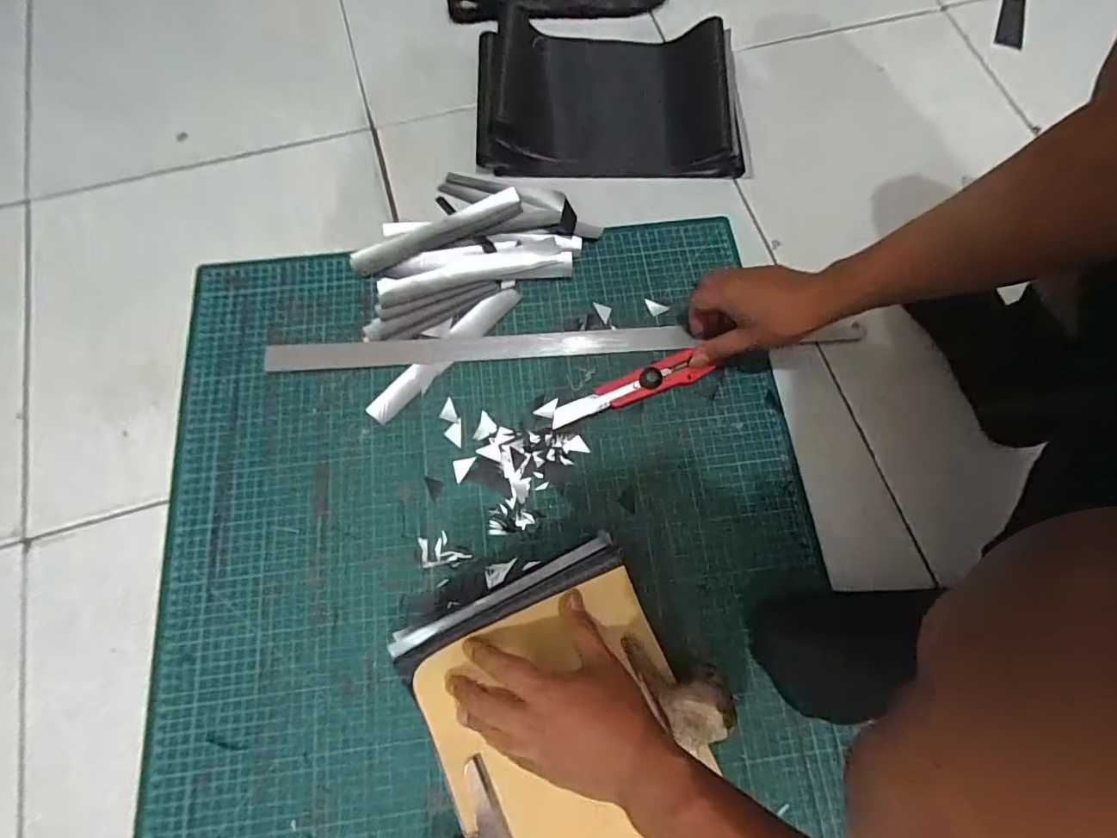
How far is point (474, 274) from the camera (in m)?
0.56
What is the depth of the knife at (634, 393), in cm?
52.3
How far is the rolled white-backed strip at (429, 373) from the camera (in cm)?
54.0
